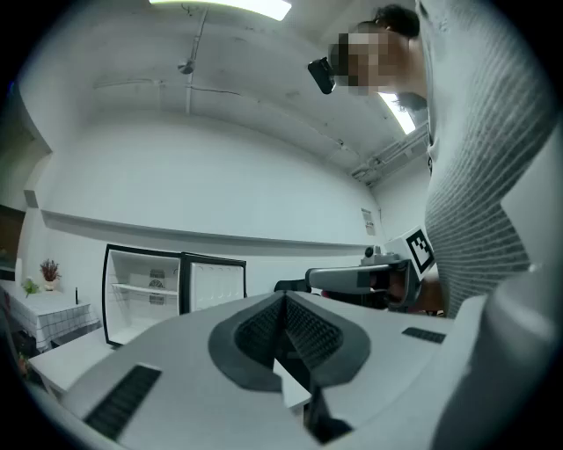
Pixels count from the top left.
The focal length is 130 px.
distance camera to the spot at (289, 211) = 158.0 cm
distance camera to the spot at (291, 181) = 175.3 cm
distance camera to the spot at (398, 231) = 243.5 cm
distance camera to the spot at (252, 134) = 172.4 cm
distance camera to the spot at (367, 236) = 229.5 cm
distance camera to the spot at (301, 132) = 185.2 cm
